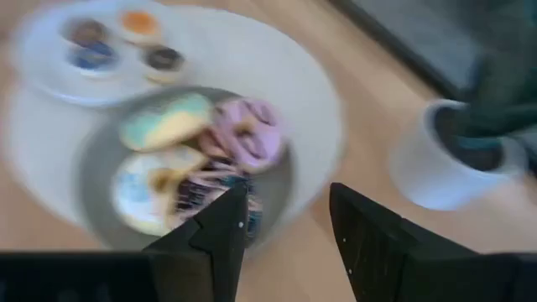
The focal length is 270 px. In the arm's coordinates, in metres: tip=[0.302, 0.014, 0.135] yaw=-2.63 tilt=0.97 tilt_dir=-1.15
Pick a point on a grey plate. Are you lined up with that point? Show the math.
Grey plate: pixel (105, 154)
Where the gripper would land if lowered straight down: (257, 271)
Gap right in the image ≈ -0.145 m
Gap up in the image ≈ 0.091 m
Image right, in the arm's axes = (cos(yaw), sin(yaw)) = (cos(-2.63), sin(-2.63)) = (-0.872, -0.490)
Image up, in the arm's axes = (-sin(yaw), cos(yaw)) = (0.490, -0.872)
Move = gap right × image right + gap up × image up = -0.145 × (-0.872, -0.490) + 0.091 × (0.490, -0.872) = (0.171, -0.008) m
Target = tip + move = (0.302, 0.014) + (0.171, -0.008) = (0.473, 0.006) m
Length of the move = √(0.171² + (-0.008)²) = 0.171 m
Lined up (within 0.02 m)? 0.171 ≥ 0.02, so no
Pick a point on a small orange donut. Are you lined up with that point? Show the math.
Small orange donut: pixel (140, 23)
Where the gripper would land if lowered straight down: (257, 271)
Gap right in the image ≈ -0.162 m
Gap up in the image ≈ 0.284 m
Image right, in the arm's axes = (cos(yaw), sin(yaw)) = (cos(-2.63), sin(-2.63)) = (-0.872, -0.490)
Image up, in the arm's axes = (-sin(yaw), cos(yaw)) = (0.490, -0.872)
Move = gap right × image right + gap up × image up = -0.162 × (-0.872, -0.490) + 0.284 × (0.490, -0.872) = (0.280, -0.168) m
Target = tip + move = (0.302, 0.014) + (0.280, -0.168) = (0.582, -0.154) m
Length of the move = √(0.280² + (-0.168)²) = 0.327 m
Lined up (within 0.02 m)? 0.327 ≥ 0.02, so no
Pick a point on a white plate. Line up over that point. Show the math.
White plate: pixel (42, 47)
Where the gripper would land if lowered straight down: (257, 271)
Gap right in the image ≈ -0.262 m
Gap up in the image ≈ 0.232 m
Image right, in the arm's axes = (cos(yaw), sin(yaw)) = (cos(-2.63), sin(-2.63)) = (-0.872, -0.490)
Image up, in the arm's axes = (-sin(yaw), cos(yaw)) = (0.490, -0.872)
Move = gap right × image right + gap up × image up = -0.262 × (-0.872, -0.490) + 0.232 × (0.490, -0.872) = (0.342, -0.074) m
Target = tip + move = (0.302, 0.014) + (0.342, -0.074) = (0.644, -0.060) m
Length of the move = √(0.342² + (-0.074)²) = 0.350 m
Lined up before the move (within 0.02 m)? 0.350 ≥ 0.02, so no
